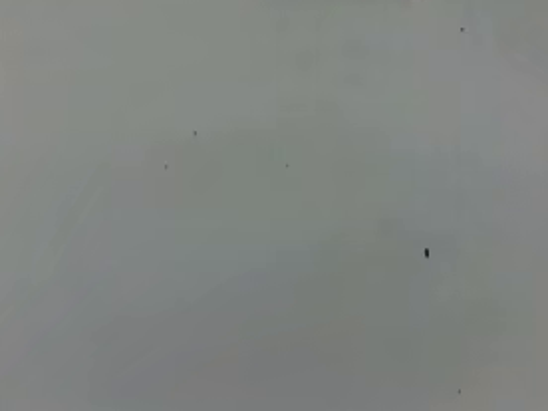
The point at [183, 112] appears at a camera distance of 504 mm.
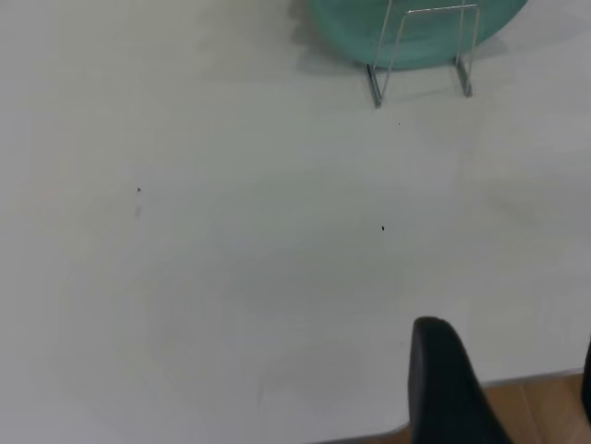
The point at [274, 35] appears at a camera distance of 570 mm.
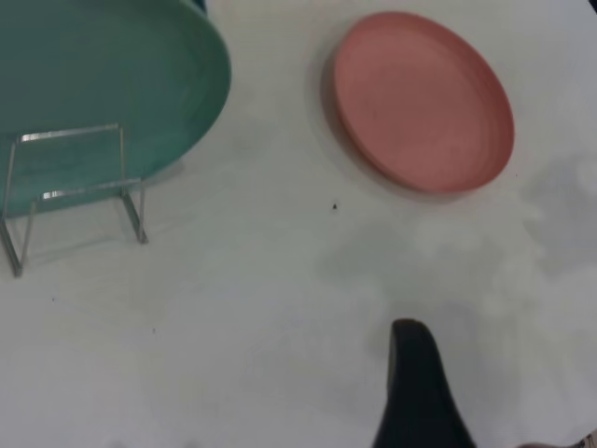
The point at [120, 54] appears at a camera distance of 316 mm.
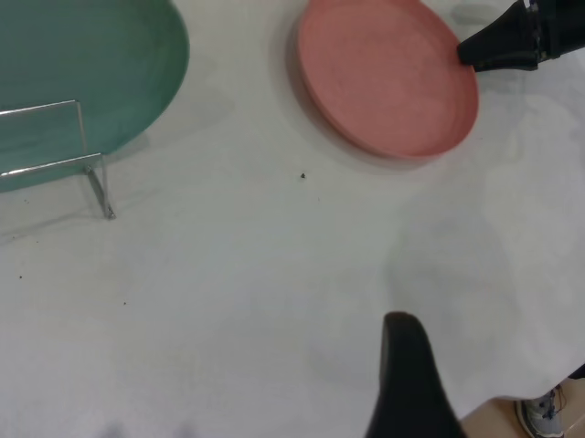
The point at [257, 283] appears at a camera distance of 433 mm.
